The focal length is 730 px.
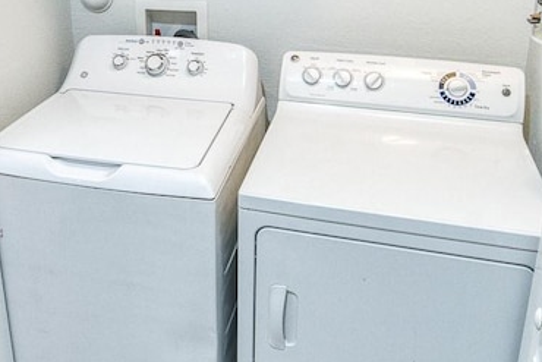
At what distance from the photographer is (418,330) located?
153 centimetres

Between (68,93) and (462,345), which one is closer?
(462,345)

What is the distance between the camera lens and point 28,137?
1719mm

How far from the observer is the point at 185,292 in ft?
5.36

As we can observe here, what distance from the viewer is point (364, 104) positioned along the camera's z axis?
1.96 meters

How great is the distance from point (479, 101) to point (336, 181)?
54cm

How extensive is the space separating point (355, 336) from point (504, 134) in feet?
2.22

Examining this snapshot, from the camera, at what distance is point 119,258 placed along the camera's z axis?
5.40ft

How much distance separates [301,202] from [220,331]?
1.34ft

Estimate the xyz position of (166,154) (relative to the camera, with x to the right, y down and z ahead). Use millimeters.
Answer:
(-230, -57, 1619)

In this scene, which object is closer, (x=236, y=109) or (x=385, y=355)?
(x=385, y=355)

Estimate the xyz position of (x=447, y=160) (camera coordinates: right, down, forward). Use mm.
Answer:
(410, -47, 1703)

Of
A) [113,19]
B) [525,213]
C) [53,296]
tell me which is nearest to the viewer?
[525,213]

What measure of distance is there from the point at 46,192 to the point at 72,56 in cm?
76

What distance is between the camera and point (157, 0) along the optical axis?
219cm

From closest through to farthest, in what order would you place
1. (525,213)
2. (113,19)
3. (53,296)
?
(525,213) → (53,296) → (113,19)

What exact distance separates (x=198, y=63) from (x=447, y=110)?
68cm

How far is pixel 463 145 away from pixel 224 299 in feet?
2.26

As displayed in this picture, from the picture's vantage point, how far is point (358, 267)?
4.94ft

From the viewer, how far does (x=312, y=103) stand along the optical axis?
1.99m

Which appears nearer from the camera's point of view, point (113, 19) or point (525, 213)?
point (525, 213)

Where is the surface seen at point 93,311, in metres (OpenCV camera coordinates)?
(-0.42, 0.31, 1.73)

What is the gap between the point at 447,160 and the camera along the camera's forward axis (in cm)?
170
